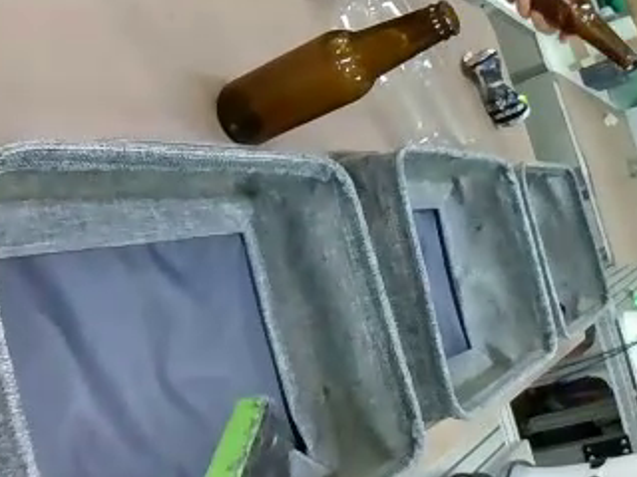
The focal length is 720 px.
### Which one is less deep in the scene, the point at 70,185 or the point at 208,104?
point at 70,185

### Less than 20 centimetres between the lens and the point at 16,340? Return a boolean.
false

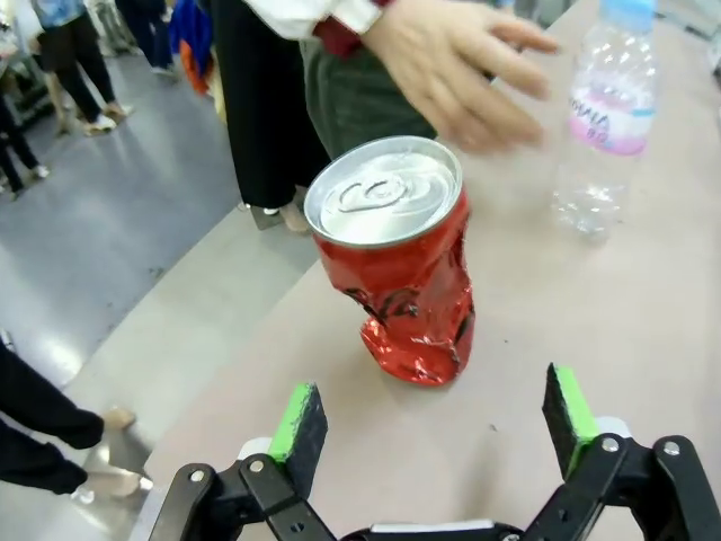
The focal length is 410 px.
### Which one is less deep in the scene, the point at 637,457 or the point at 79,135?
point at 637,457

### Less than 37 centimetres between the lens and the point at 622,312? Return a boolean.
true

